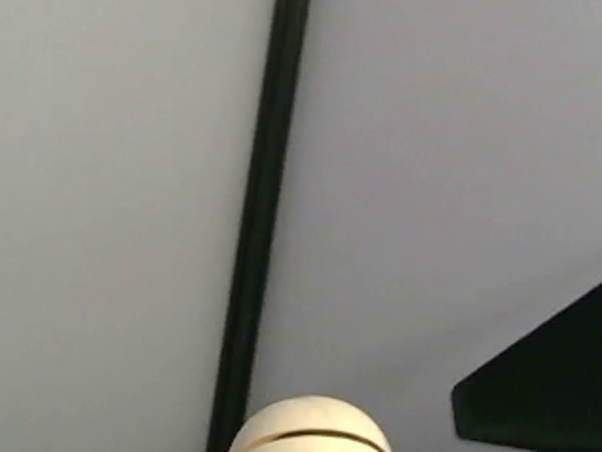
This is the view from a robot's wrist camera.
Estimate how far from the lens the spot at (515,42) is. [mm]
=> 740 mm.
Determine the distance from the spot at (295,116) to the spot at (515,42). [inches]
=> 10.4 in.
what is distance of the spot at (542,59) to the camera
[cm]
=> 72.5 cm.
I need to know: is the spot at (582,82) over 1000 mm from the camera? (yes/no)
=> No.
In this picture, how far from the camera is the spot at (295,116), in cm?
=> 90.3 cm.
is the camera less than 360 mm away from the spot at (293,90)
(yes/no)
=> No.
